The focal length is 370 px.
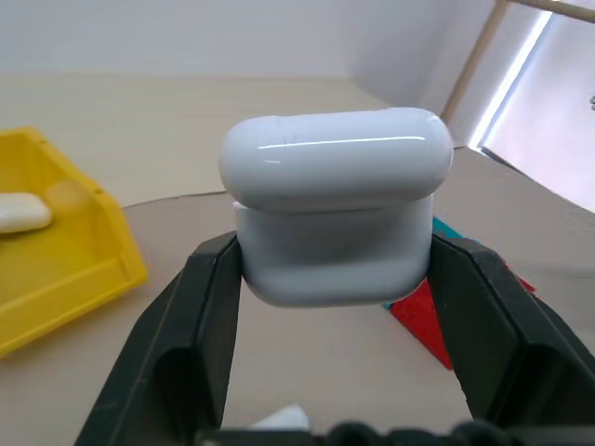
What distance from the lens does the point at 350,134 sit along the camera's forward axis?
0.073 meters

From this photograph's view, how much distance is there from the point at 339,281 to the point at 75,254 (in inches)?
10.91

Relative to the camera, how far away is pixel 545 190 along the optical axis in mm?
695

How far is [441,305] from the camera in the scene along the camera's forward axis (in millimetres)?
88

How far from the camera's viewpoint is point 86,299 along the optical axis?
0.764 feet

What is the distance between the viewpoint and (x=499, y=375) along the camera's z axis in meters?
0.064

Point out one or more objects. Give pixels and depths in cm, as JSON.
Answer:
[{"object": "white case", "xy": [335, 209], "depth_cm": 8.1}]

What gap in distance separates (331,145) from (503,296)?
0.141 feet

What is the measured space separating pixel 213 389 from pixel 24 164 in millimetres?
337

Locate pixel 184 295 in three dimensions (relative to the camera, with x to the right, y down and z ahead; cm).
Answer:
(-2.1, 1.3, 6.7)

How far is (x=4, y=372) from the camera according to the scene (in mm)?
207

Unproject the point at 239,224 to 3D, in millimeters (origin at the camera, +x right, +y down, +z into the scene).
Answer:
(-15, 0, 91)

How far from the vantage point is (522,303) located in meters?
0.065

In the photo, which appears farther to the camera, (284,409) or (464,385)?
(284,409)

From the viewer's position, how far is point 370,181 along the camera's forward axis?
0.241 feet

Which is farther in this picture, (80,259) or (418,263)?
(80,259)

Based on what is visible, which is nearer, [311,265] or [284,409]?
[311,265]

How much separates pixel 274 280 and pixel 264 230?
0.043 ft
